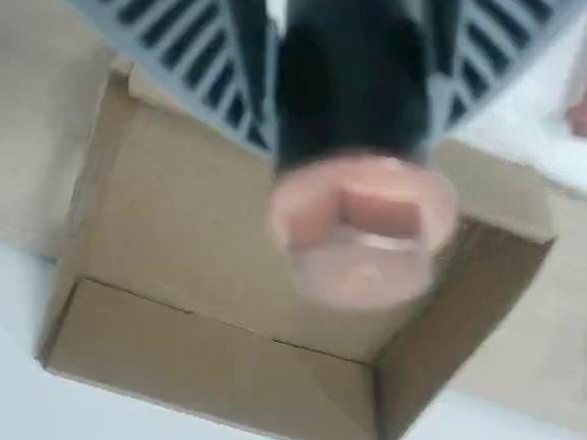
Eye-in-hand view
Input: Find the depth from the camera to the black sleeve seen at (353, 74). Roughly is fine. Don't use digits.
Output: Ten centimetres.
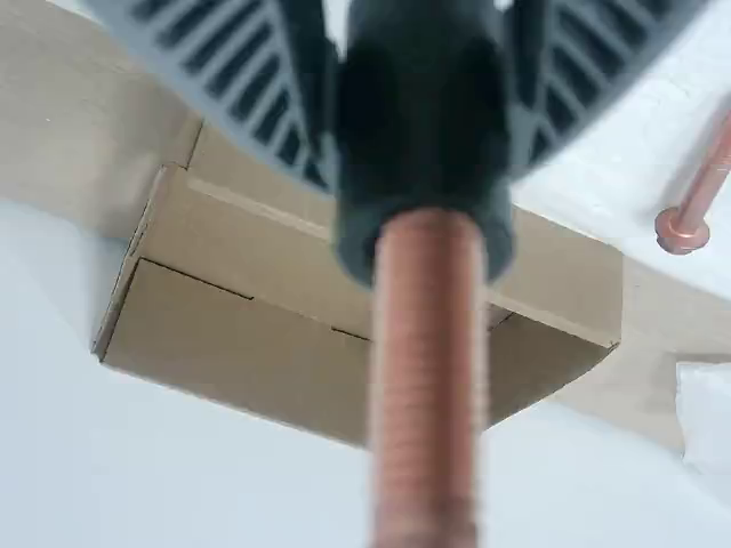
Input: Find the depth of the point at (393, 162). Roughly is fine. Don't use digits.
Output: Ten centimetres.
